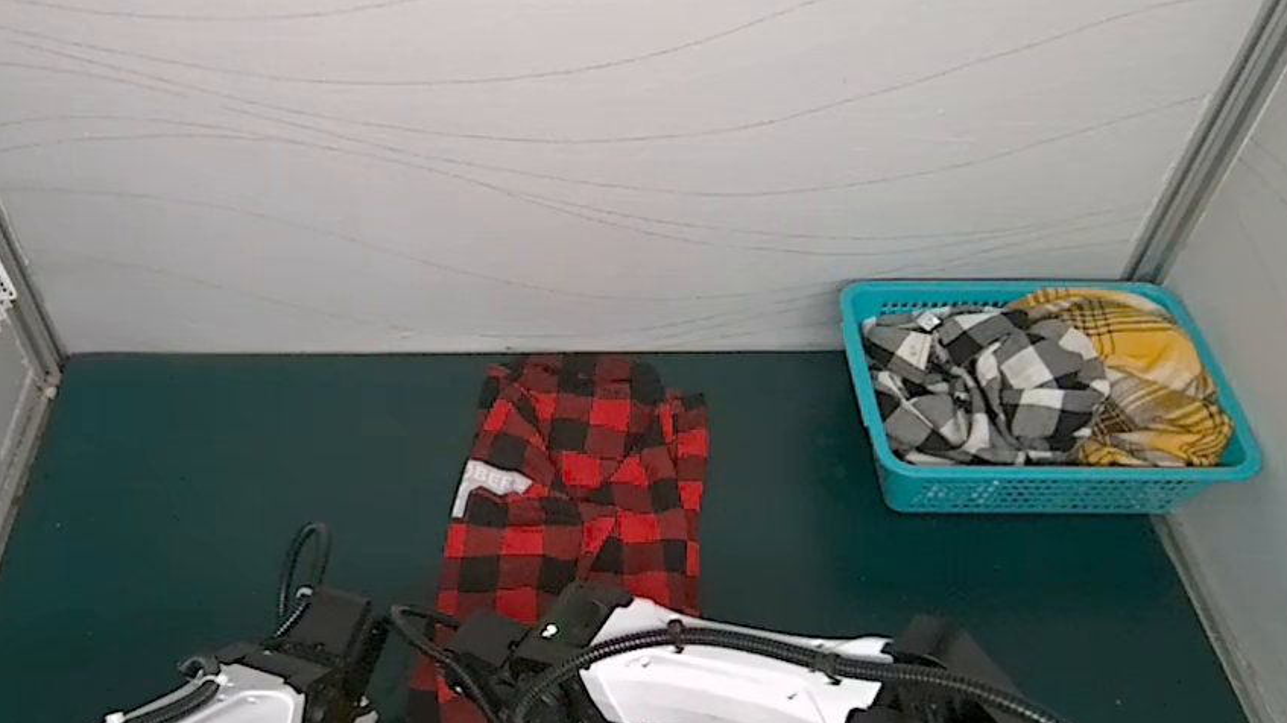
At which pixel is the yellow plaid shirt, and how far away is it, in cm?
(1160, 404), 105.2 cm
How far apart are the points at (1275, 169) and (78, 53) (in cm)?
109.3
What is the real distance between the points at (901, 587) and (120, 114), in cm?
86.9
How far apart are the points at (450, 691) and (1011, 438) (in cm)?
63.0
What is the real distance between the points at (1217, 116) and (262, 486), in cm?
97.9
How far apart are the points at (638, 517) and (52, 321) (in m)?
0.69
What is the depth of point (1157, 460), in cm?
104.1
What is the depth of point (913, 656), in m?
0.55
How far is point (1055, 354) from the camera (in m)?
1.08
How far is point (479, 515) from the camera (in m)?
1.09
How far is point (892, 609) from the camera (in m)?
1.07
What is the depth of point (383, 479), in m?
1.11
